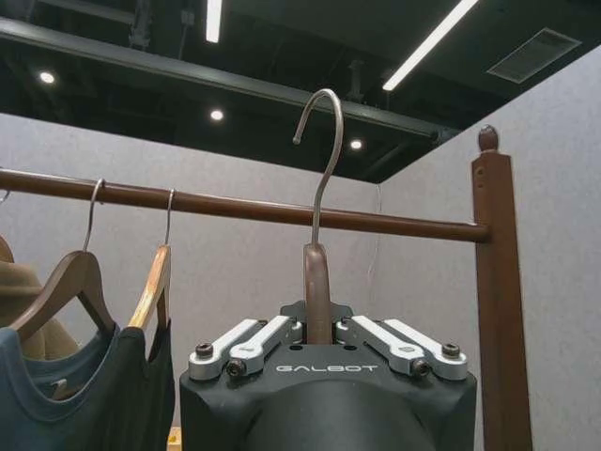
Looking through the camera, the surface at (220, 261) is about 1122mm away.
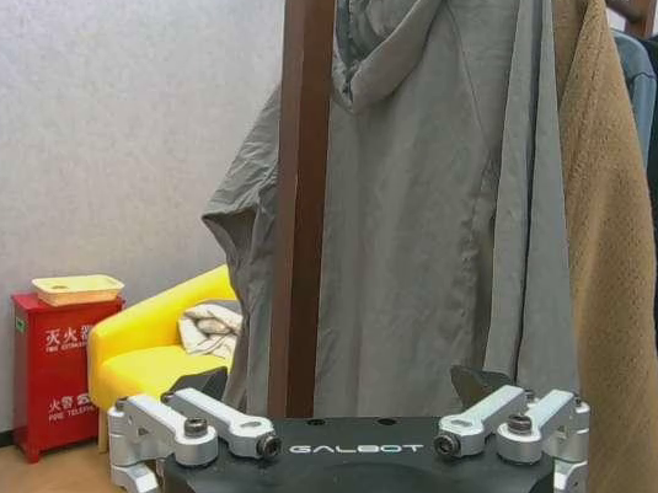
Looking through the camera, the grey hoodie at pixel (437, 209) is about 434mm away.
